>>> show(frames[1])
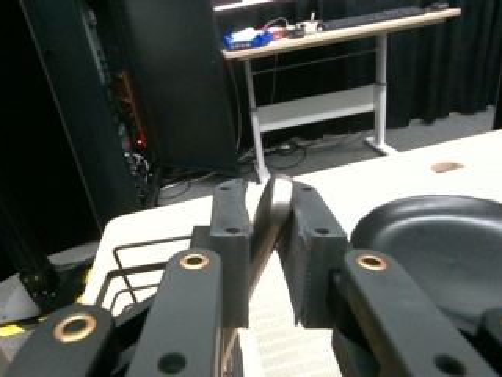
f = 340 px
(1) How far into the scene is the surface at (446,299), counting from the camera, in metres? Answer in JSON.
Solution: {"result_m": 0.33}
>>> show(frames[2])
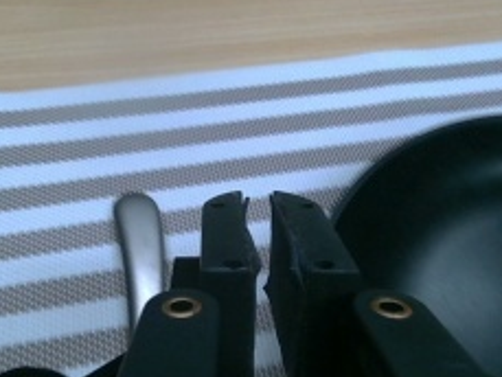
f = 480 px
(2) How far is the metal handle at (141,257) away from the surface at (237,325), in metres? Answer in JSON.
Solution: {"result_m": 0.10}
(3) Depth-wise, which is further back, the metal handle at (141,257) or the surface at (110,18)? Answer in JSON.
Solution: {"result": "surface at (110,18)"}
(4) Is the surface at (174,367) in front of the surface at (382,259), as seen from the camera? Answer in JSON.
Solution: {"result": true}
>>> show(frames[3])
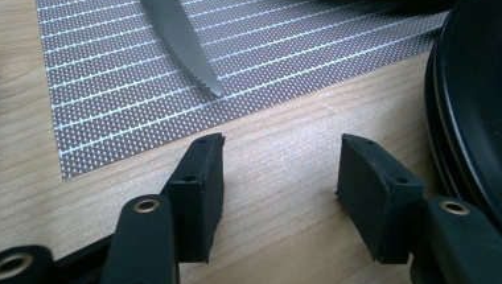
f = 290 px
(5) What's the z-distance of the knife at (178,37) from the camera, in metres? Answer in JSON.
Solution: {"result_m": 0.14}
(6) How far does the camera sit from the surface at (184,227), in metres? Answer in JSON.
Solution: {"result_m": 0.07}
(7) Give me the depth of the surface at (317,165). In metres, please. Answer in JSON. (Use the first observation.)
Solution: {"result_m": 1.99}
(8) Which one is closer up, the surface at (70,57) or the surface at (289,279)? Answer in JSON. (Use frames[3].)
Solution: {"result": "surface at (289,279)"}
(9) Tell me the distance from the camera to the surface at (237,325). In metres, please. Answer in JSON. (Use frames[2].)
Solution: {"result_m": 0.08}
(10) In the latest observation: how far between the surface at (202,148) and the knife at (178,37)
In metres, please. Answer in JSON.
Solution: {"result_m": 0.08}
